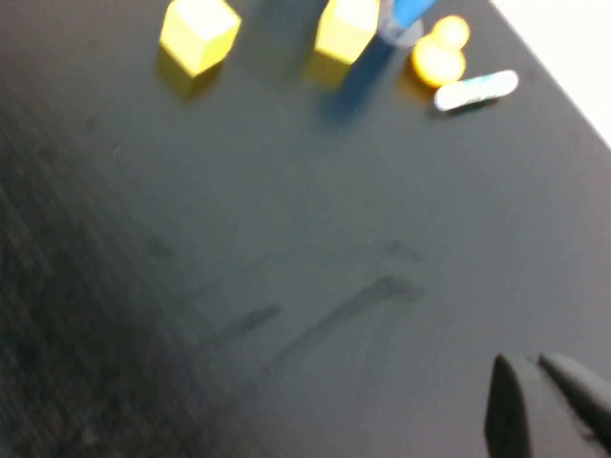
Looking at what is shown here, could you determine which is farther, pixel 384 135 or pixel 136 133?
pixel 384 135

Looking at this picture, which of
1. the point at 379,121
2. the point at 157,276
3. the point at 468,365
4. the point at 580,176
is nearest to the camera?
the point at 157,276

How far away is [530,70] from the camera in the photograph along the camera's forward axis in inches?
23.37

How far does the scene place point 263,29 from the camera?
1.534ft

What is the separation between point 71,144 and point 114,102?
0.044 m

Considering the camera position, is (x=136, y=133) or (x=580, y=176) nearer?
(x=136, y=133)

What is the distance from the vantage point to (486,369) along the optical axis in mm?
426

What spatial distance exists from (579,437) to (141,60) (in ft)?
1.281

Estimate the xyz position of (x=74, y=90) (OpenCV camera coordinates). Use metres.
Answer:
(-0.146, -0.096, 0.381)

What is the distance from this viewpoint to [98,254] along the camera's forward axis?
345mm

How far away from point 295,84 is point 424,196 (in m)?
0.137

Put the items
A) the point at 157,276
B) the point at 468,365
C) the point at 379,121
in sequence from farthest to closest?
the point at 379,121 > the point at 468,365 > the point at 157,276

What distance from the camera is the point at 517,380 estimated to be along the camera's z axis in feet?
0.331

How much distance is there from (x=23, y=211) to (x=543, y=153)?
1.480ft

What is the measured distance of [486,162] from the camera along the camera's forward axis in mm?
513

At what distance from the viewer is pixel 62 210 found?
34.7 cm

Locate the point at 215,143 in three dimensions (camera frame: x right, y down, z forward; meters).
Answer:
(-0.058, -0.066, 0.408)

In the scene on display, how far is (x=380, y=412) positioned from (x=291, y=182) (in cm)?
17.1

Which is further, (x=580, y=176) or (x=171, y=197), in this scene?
(x=580, y=176)

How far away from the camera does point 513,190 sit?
1.687 ft

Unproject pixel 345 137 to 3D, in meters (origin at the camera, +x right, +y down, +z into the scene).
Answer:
(0.037, -0.078, 0.459)

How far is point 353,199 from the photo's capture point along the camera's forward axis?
43.8cm

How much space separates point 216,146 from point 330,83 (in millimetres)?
125
